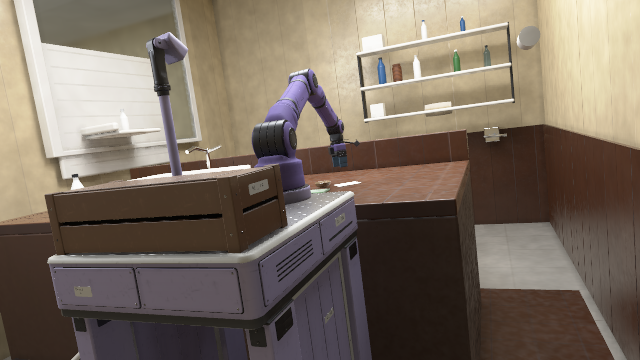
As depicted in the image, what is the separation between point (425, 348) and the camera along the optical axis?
1.52m

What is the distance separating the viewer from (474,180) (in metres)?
4.24

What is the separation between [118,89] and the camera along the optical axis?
353.5 centimetres

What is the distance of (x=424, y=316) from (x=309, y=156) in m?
1.52

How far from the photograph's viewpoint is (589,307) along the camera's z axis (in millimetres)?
2322

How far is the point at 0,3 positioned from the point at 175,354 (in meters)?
2.82

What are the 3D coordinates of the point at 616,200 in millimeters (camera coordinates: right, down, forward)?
(1269, 88, 1787)

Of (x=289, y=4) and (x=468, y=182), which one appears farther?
(x=289, y=4)

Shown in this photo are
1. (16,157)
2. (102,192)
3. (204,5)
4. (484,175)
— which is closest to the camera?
(102,192)

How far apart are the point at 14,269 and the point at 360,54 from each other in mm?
3227

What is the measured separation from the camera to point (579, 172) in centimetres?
248.9

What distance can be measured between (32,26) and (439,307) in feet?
10.38

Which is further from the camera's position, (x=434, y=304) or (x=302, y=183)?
(x=434, y=304)

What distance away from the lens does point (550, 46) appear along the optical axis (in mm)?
3276

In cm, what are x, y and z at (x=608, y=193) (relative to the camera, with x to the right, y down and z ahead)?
(131.4, 6.1, 190.1)

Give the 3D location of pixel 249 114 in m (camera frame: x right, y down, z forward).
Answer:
(-0.856, -0.796, 5.072)

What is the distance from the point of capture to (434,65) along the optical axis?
4.21 m

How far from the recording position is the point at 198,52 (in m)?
4.70

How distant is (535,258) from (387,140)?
5.176ft

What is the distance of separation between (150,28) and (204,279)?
12.365 ft

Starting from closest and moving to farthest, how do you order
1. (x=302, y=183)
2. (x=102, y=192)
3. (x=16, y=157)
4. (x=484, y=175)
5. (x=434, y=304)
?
(x=102, y=192), (x=302, y=183), (x=434, y=304), (x=16, y=157), (x=484, y=175)

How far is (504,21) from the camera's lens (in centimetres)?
392.4

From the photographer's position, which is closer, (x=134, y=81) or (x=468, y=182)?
(x=468, y=182)
